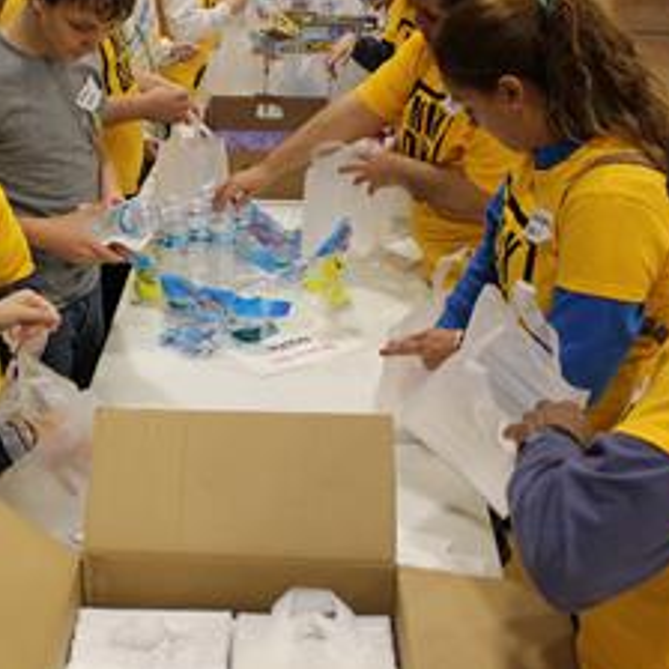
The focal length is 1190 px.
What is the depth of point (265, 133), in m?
3.340
